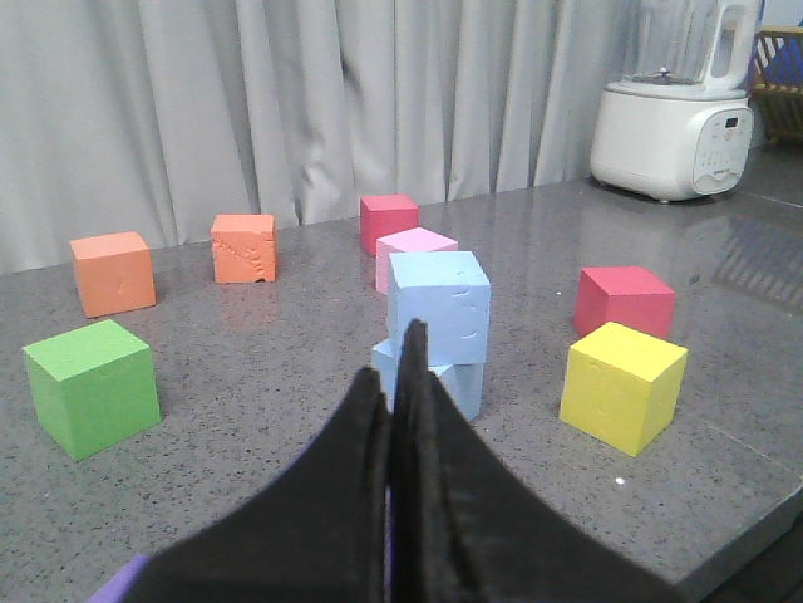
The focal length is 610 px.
Query: In this image, is the green cube at (x=90, y=373) narrower than 2.3 in? Reply YES or NO.
Result: NO.
Query: For the yellow cube at (x=622, y=371), is its width over 1 in? Reply YES or NO.
Result: YES.
Query: Give me the range from the camera to the green cube at (x=90, y=373).
Result: ~15.5 in.
